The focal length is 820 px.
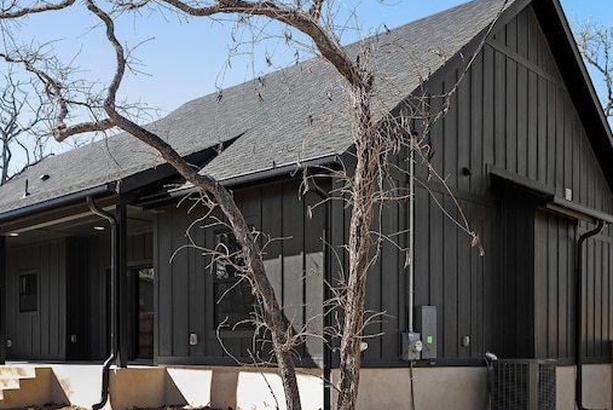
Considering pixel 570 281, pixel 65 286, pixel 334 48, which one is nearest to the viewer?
pixel 334 48

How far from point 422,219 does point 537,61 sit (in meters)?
4.22

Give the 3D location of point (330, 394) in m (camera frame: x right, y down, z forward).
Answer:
(0.24, 1.89, 8.08)

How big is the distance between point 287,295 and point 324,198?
1.23m

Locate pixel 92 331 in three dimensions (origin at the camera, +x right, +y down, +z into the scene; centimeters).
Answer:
(-387, 230, 1466)

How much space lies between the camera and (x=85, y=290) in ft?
48.6

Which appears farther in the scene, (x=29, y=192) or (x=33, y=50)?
(x=29, y=192)

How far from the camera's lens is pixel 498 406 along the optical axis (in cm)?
984

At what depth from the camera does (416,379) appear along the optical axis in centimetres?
915

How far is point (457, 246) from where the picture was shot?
10.1m

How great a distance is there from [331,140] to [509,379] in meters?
3.72

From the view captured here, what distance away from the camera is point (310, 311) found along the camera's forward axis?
8552 millimetres

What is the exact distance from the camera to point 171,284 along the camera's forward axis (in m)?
10.4

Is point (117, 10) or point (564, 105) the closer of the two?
point (117, 10)

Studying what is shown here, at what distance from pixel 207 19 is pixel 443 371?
5403 mm

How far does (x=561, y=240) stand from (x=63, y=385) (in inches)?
284

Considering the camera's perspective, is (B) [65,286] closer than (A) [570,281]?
No

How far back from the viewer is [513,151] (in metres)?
11.6

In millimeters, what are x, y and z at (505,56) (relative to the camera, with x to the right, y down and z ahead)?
(2795, -2084, 11505)

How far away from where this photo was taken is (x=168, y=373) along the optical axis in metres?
10.2

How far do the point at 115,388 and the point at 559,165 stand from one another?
24.5ft

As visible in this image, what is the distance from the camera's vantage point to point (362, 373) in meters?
8.42

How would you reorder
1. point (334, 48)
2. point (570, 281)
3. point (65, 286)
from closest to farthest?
1. point (334, 48)
2. point (570, 281)
3. point (65, 286)
